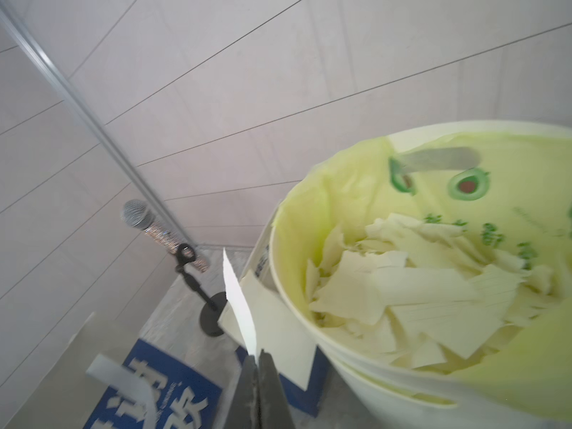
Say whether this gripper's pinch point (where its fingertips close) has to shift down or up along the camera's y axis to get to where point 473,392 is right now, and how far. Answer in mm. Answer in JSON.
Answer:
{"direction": "down", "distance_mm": 28}

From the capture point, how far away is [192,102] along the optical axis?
0.495 meters

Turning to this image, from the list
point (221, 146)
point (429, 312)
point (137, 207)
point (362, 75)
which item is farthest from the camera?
point (221, 146)

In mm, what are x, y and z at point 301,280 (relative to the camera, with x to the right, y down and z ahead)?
(16, 72, 282)

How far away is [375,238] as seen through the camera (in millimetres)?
379

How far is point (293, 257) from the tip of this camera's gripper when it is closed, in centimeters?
18.3

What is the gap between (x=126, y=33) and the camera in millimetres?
448

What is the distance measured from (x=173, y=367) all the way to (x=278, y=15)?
53.1cm

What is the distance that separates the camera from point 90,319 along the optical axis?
0.323 metres

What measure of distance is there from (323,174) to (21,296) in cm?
74.3

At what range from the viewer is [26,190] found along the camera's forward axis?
52.2cm

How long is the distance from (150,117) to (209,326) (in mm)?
501

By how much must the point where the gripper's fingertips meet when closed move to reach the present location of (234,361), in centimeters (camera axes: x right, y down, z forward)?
(-10.1, 24.0, 40.0)

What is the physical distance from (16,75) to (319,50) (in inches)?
28.19

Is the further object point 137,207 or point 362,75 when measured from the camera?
point 137,207

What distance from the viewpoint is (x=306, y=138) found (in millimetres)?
461

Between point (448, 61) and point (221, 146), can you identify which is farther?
point (221, 146)

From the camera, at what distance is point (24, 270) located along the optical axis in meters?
0.506

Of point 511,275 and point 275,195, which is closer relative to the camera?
point 511,275

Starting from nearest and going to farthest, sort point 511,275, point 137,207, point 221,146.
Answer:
point 511,275 → point 137,207 → point 221,146

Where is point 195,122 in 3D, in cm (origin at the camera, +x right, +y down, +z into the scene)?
(-20.6, -19.1, 52.6)

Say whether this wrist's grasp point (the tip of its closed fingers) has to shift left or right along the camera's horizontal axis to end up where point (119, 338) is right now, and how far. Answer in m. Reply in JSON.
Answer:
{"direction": "left", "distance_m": 0.250}

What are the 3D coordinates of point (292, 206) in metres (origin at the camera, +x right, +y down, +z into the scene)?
(0.006, -0.008, 0.290)

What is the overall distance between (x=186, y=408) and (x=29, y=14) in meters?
0.844

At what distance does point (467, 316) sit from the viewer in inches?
8.95

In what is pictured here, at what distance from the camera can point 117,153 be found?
68.1 cm

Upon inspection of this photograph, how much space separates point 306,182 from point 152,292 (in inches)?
28.56
